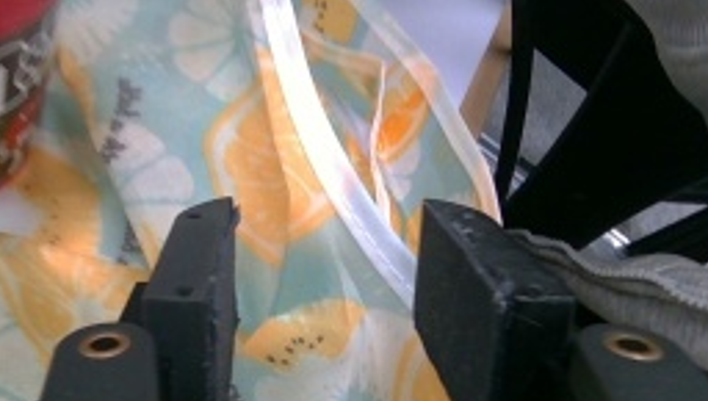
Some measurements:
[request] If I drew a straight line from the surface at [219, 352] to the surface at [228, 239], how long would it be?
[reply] Close to 2.1 cm.
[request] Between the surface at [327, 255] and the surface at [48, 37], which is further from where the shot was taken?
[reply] The surface at [327, 255], I'd say.
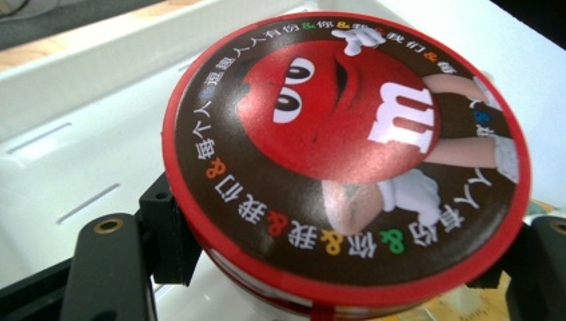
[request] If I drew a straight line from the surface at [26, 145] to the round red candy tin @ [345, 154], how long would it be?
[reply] Close to 20.0 cm.
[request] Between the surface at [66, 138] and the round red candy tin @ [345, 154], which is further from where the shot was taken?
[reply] The surface at [66, 138], I'd say.
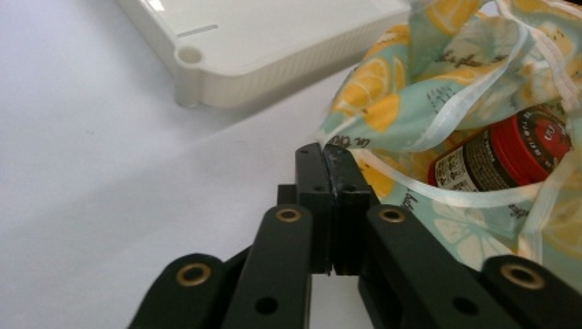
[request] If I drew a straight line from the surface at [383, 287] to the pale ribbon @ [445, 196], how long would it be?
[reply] Close to 13.2 cm.
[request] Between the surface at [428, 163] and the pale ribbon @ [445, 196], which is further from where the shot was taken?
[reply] The surface at [428, 163], I'd say.
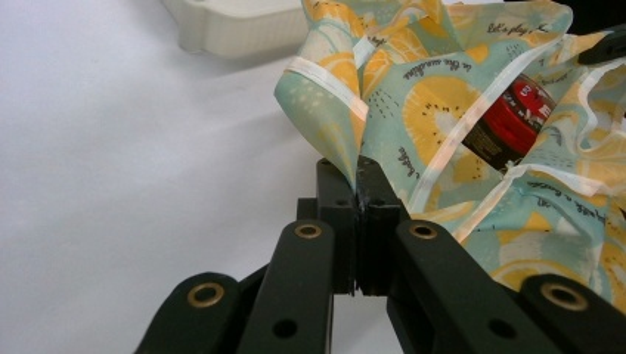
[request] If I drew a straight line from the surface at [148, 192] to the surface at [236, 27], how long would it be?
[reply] Close to 11.5 cm.
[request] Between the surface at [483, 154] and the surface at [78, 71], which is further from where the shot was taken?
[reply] The surface at [483, 154], I'd say.
